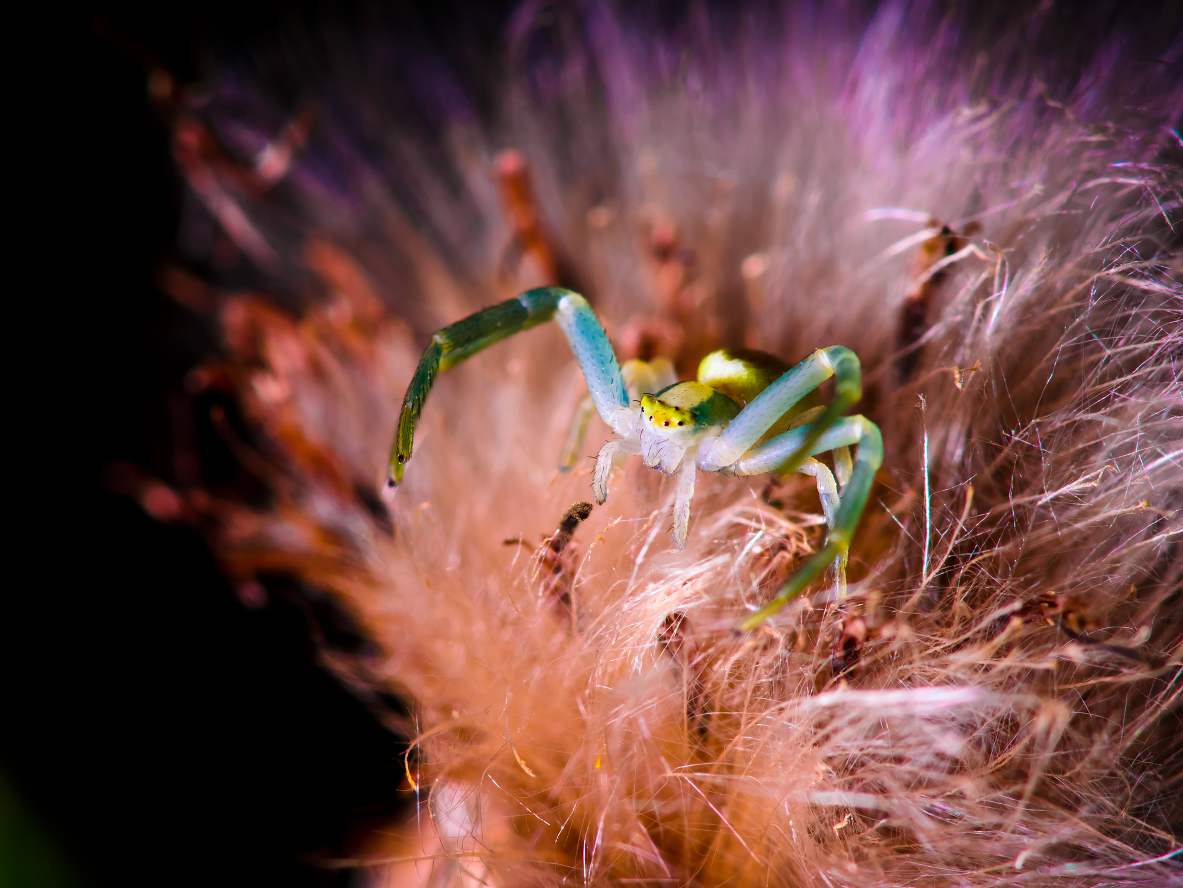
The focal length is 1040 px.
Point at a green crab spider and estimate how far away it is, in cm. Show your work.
Location: (689, 418)
Edge pixels: (431, 344), (873, 475)
Span in pixels = √((873 - 431)² + (475 - 344)²) = 461 px
Real span ≈ 1.4 cm
Depth = focal length · real span / span in pixels = 1040 · 1.4 / 461 = 3.2 cm
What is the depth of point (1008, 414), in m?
0.037
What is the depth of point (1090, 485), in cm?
3.4
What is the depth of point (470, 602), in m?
0.040
